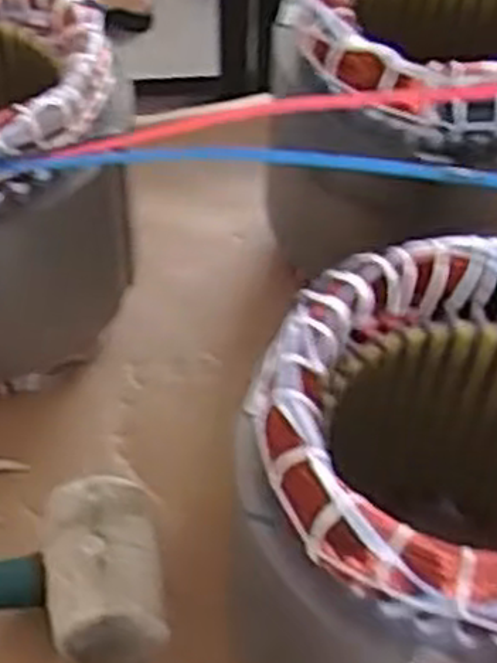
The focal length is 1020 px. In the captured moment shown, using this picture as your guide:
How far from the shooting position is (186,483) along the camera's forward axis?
0.475 m

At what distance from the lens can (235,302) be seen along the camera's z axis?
547 millimetres

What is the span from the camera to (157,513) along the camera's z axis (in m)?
0.463

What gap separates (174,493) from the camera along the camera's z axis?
47.0 centimetres

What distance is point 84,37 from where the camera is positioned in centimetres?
42.8

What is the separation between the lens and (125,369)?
0.517m

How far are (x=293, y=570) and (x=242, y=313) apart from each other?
9.39 inches

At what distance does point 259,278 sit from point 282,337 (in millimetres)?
220

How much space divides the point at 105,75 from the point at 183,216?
0.539 ft

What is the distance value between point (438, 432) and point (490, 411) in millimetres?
27

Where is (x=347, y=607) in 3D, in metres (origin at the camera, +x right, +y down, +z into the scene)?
(0.030, 0.084, 0.312)

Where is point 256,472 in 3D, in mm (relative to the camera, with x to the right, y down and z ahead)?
(3, 47, 341)

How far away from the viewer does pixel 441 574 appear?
0.283m

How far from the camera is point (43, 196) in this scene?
1.367 feet

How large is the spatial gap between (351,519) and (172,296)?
0.275 meters

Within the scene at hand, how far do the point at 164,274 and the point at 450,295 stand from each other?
0.223 m

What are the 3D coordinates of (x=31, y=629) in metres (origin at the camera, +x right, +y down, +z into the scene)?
(-0.092, 0.127, 0.422)

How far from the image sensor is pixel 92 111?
414 millimetres
